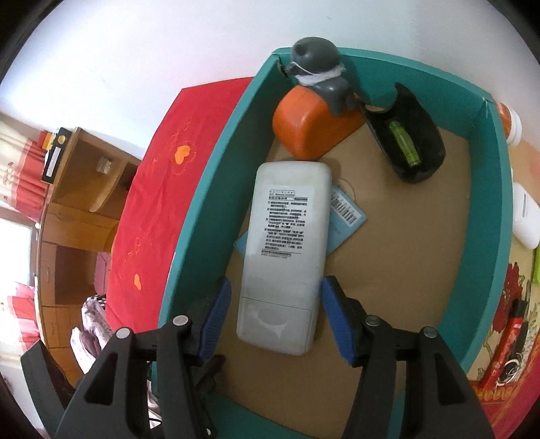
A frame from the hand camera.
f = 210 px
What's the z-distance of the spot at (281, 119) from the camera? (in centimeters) 12.8
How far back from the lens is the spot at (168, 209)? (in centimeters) 20.5
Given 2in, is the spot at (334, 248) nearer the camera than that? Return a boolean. False
